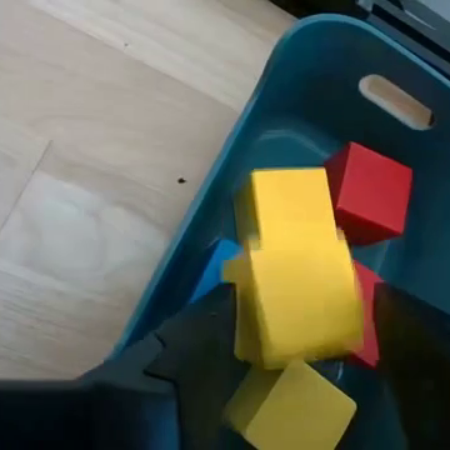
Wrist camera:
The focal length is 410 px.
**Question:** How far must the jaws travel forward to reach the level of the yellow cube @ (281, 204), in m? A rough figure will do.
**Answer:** 0.04 m.

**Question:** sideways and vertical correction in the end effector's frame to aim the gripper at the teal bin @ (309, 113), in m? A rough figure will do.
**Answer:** Right 0.01 m / up 0.04 m.

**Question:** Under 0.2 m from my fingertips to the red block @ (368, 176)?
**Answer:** Yes.

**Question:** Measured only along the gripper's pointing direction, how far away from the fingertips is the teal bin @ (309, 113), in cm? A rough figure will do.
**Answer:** 8 cm.

